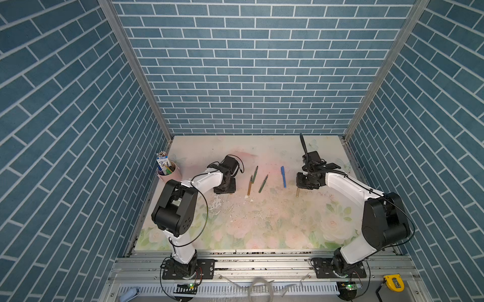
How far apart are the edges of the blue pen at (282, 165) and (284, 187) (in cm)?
13.5
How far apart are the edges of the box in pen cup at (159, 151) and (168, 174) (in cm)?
11.6
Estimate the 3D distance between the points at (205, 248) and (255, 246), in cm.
21.8
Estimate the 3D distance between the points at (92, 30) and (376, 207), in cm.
106.8
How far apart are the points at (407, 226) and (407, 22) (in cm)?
81.5
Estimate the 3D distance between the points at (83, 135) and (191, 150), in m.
0.58
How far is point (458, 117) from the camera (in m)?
0.59
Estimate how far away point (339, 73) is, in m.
0.94
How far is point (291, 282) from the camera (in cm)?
72.8
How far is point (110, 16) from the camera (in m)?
0.73
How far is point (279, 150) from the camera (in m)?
1.16
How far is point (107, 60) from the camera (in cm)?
74.0
